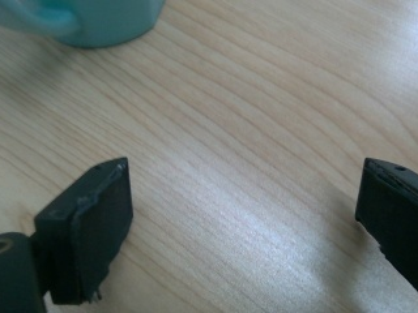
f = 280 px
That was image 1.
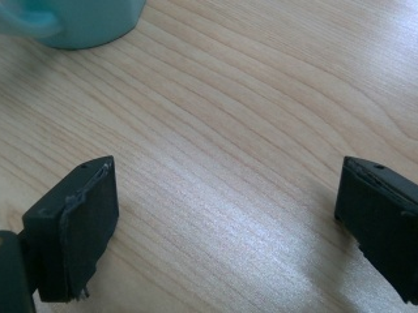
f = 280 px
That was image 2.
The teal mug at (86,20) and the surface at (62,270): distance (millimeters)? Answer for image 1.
116

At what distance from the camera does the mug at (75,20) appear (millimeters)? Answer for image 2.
132

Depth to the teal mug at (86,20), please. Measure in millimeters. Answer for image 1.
133

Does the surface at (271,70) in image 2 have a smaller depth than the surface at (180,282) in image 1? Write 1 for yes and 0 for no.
0

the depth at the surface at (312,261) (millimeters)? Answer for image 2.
97

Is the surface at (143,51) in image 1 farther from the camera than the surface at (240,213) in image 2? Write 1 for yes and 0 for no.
1

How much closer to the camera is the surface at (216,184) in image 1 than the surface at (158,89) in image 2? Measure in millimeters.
21

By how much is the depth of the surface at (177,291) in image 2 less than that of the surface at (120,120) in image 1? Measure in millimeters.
32

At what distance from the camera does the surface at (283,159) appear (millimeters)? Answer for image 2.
115

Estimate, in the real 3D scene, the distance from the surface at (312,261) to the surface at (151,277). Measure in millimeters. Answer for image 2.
54

